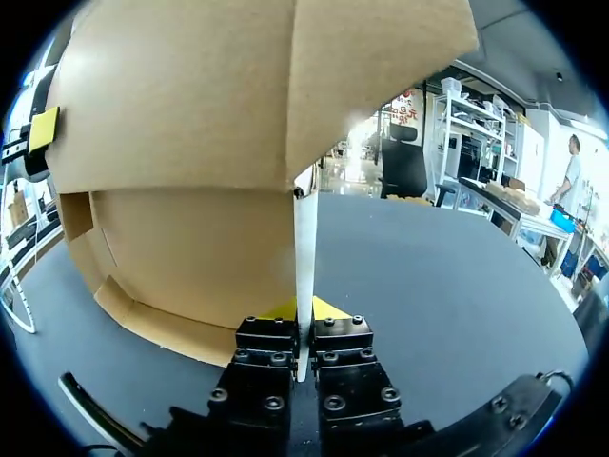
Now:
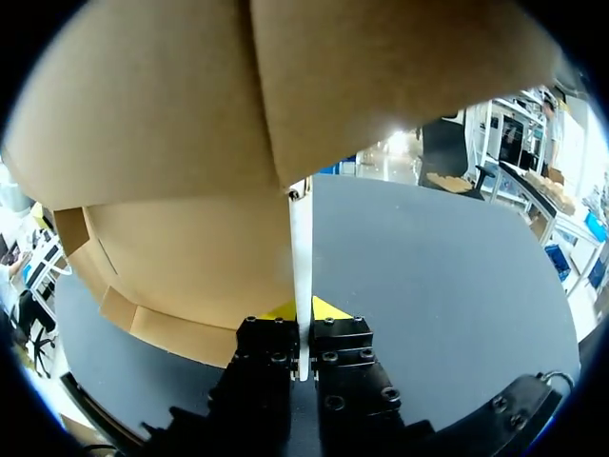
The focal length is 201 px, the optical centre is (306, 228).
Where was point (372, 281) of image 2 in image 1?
[363, 281]
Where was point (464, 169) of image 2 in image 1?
[424, 189]
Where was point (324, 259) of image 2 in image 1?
hidden
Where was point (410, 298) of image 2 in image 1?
[406, 293]
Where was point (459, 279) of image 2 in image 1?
[446, 272]
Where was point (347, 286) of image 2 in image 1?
[338, 288]
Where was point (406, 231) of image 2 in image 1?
[385, 236]
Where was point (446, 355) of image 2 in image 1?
[458, 340]
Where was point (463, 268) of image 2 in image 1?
[448, 263]
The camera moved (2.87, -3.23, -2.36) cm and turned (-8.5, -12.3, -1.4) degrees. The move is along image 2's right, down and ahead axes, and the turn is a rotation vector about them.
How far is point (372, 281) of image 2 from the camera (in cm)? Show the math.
In image 1: (363, 281)
Lens distortion: small
Corrected for the turn = (363, 281) rotated by (8.5, 12.3, 1.4) degrees = (410, 255)
Shift in x = 410 - 372 = 38 px
Pixels from centre = 410 - 306 = 104 px
Depth = (focal length * move right - pixels from centre * move ahead) / shift = (201 * 2.87 - 104 * (-2.36)) / 38 = (576.87 - (-245.44)) / 38 = 822.31 / 38 = 21.6 cm
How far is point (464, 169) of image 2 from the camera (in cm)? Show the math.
In image 1: (424, 189)
Lens distortion: too large to triangulate
Estimated depth ~ 125.2 cm
